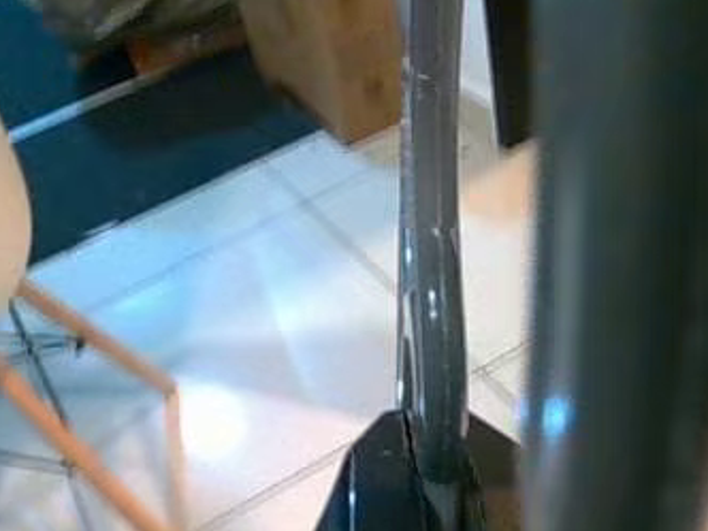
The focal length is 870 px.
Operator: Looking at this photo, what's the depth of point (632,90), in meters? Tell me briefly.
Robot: Along the camera's viewing axis, point (632,90) is 0.057 meters out.
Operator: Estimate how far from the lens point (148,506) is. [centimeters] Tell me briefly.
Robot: From where the picture was taken, point (148,506) is about 110.9 centimeters away.
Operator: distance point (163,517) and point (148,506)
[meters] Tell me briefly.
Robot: The direct distance between point (163,517) and point (148,506) works out to 0.029 meters.
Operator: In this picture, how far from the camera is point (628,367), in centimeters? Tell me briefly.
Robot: The distance between the lens and point (628,367) is 5.8 centimeters.
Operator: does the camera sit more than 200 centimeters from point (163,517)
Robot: Nope.
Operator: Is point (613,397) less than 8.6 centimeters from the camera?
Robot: Yep.
